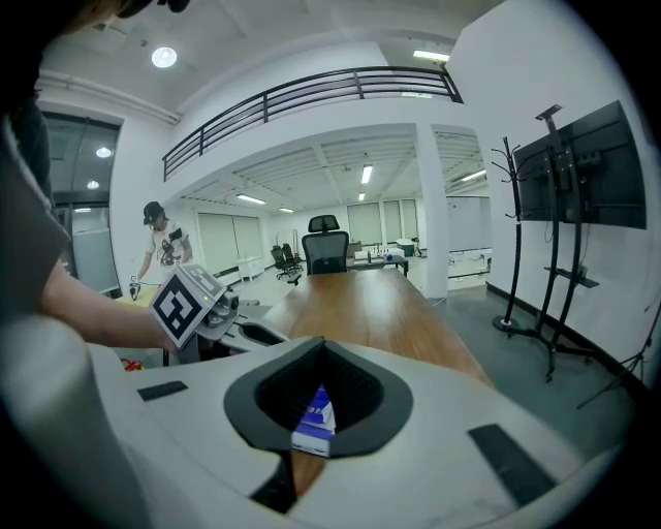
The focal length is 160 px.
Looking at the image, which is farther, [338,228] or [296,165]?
[296,165]

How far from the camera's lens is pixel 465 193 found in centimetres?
405.5

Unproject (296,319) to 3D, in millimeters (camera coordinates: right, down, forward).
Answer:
(-103, 193, 516)

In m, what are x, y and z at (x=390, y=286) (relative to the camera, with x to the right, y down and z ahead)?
(0.290, 0.103, 0.672)

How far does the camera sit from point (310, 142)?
6.088 feet

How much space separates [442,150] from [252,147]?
3609mm

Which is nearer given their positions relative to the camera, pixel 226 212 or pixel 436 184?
pixel 436 184

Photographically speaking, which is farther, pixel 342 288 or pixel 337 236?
pixel 337 236

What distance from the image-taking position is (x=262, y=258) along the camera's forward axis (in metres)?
5.90

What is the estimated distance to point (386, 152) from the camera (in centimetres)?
261.5

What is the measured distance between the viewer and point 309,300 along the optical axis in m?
0.67

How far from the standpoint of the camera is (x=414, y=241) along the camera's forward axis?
16.787 ft

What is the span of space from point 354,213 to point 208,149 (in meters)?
4.46

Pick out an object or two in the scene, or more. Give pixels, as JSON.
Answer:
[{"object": "person", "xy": [160, 243]}]

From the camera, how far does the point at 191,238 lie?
363.9cm

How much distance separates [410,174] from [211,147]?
479.6 cm

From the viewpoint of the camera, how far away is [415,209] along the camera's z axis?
4.86 metres

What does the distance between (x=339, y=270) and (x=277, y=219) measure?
4.73 metres
